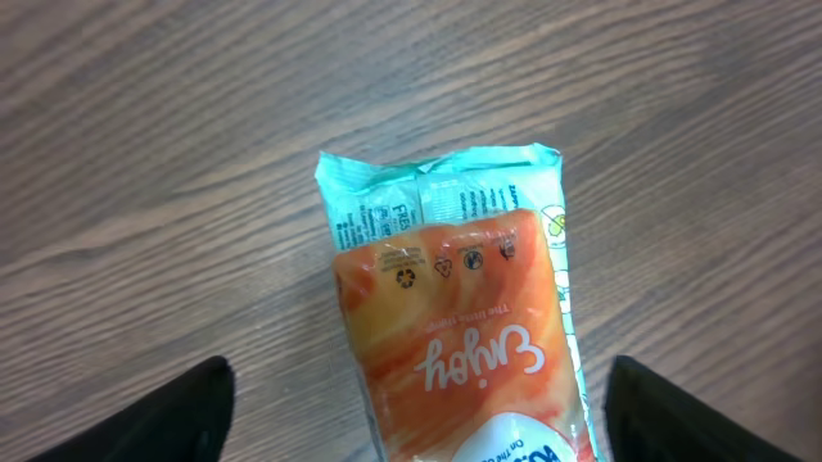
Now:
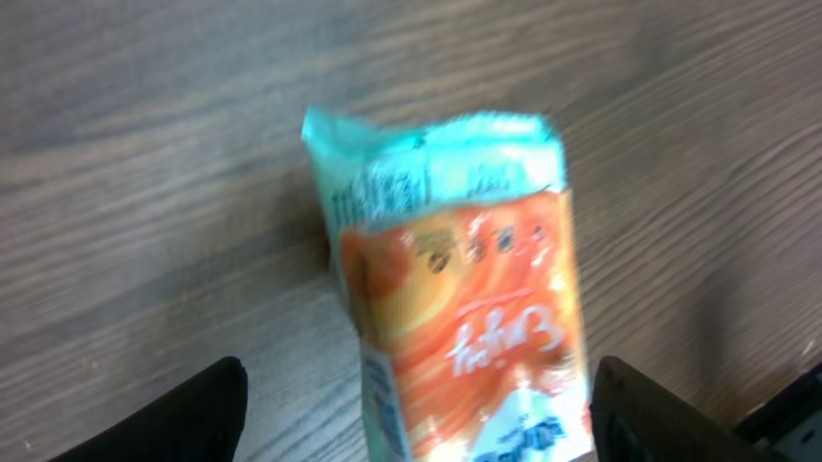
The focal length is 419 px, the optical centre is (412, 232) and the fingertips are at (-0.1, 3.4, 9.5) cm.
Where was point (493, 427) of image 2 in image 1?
[476, 449]
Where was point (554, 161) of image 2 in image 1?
[556, 183]
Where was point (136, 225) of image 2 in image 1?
[223, 262]
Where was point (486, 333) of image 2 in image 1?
[461, 350]
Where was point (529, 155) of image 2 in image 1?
[528, 179]
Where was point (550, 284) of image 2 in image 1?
[528, 302]
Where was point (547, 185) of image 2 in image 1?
[545, 206]
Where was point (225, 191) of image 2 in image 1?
[292, 233]
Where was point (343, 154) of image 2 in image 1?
[347, 188]
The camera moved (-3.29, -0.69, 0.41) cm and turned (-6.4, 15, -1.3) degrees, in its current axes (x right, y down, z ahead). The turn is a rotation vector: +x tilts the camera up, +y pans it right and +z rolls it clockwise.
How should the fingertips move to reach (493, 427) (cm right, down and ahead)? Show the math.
Same point in image 1: (476, 449)
Lens distortion: small
Without the rotation = (476, 449) rotated by (6.4, -15, 1.3) degrees = (361, 392)
Disparity in x = 361 - 493 = -132 px
Pixels from centre = 361 - 412 = -51 px
Depth = (focal length * move right - pixels from centre * move ahead) / disparity = (419 * (-3.29) - (-51) * 0.41) / (-132) = (-1378.51 - (-20.91)) / (-132) = -1357.6 / (-132) = 10.3 cm
Right of the camera = (x - centre x) * depth / focal length = (493 - 412) * 10.3 / 419 = 2.0 cm
Down from the camera = (y - centre y) * depth / focal length = (427 - 232) * 10.3 / 419 = 4.8 cm
From the fingertips = (right, down, depth) - fingertips = (2.0, 4.8, 10.3) - (-0.1, 3.4, 9.5) = (2.1, 1.4, 0.8) cm
Would the fingertips close on that exact spot? maybe
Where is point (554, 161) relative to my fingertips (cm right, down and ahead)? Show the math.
Same point in image 1: (556, 183)
Lens distortion: small
Without the rotation = (556, 183) rotated by (6.4, -15, 1.3) degrees = (444, 140)
Disparity in x = 444 - 554 = -110 px
Pixels from centre = 444 - 412 = 32 px
Depth = (focal length * move right - pixels from centre * move ahead) / disparity = (419 * (-3.29) - 32 * 0.41) / (-110) = (-1378.51 - 13.12) / (-110) = -1391.63 / (-110) = 12.7 cm
Right of the camera = (x - centre x) * depth / focal length = (554 - 412) * 12.7 / 419 = 4.3 cm
Down from the camera = (y - centre y) * depth / focal length = (161 - 232) * 12.7 / 419 = -2.2 cm
From the fingertips = (right, down, depth) - fingertips = (4.3, -2.2, 12.7) - (-0.1, 3.4, 9.5) = (4.4, -5.6, 3.2) cm
Would the fingertips close on that exact spot? no
